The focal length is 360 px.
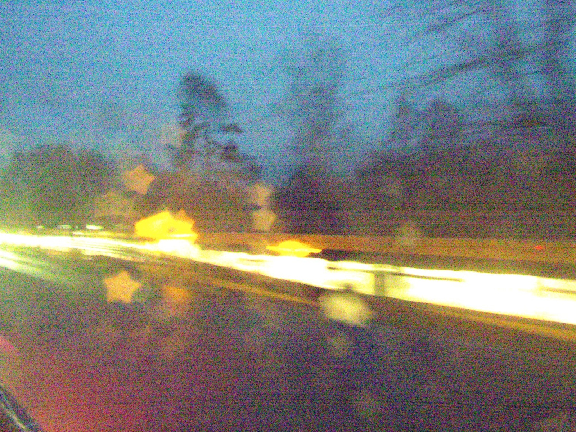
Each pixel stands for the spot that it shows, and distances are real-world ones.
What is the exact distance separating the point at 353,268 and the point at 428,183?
94.1 feet

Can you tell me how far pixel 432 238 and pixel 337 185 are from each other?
663 inches

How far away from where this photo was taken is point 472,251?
10.1m

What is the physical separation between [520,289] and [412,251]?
296 cm

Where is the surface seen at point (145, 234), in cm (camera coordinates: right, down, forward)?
(-884, 112, 2231)

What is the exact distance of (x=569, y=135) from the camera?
54.9 ft

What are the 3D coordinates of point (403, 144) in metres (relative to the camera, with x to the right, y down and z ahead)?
(11.66, -7.00, 36.17)

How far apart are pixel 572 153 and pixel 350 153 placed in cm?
1884

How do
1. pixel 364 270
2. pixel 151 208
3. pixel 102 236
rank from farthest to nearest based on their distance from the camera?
pixel 151 208
pixel 102 236
pixel 364 270

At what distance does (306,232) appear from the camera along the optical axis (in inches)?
561

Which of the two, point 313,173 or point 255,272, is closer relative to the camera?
point 255,272

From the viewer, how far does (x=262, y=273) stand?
622 inches

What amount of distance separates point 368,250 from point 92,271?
8.83 meters

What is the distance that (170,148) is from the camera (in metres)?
49.5

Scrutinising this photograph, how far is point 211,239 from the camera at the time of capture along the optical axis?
18.1 metres

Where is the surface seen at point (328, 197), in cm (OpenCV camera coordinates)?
(331, -149, 2923)

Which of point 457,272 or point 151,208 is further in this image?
point 151,208

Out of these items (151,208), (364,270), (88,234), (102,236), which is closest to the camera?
(364,270)

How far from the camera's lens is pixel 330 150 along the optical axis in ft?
111

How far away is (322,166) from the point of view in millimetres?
29921

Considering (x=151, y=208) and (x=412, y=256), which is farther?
(x=151, y=208)

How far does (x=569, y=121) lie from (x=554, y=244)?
37.2ft

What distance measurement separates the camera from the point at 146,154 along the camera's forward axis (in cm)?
6097
